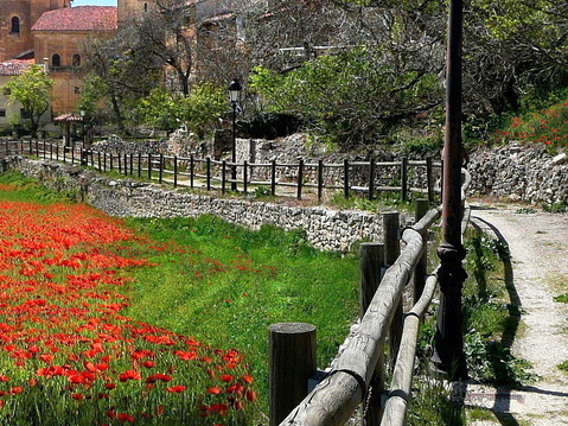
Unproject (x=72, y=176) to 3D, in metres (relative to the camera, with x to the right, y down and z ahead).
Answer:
(-8.70, -1.50, 35.00)

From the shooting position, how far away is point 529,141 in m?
22.3

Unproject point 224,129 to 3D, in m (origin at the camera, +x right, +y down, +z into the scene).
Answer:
(-2.61, -3.64, 37.43)

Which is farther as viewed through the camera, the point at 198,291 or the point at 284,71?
the point at 284,71

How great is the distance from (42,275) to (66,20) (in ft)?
237

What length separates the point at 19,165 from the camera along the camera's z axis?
148 ft

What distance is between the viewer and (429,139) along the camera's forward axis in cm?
2561

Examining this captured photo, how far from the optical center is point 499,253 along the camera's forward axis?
41.0ft

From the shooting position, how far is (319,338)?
950 cm

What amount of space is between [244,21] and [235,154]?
1049 cm

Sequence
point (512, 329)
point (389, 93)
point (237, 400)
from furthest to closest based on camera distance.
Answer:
point (389, 93) > point (512, 329) > point (237, 400)

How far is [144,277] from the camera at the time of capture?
14.3 meters

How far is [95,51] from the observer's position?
6379cm

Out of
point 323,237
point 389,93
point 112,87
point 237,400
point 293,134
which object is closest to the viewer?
point 237,400

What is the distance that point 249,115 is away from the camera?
3629 cm

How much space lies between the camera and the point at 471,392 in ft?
22.8

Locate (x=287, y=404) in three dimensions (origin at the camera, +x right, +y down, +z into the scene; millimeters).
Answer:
(13, 700, 3084)

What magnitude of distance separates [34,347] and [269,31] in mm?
30135

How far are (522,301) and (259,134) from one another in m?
25.7

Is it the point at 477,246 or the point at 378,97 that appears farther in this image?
the point at 378,97

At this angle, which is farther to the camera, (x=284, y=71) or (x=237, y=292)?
(x=284, y=71)

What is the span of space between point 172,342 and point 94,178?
24.6m

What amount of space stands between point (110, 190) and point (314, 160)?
7.84 meters
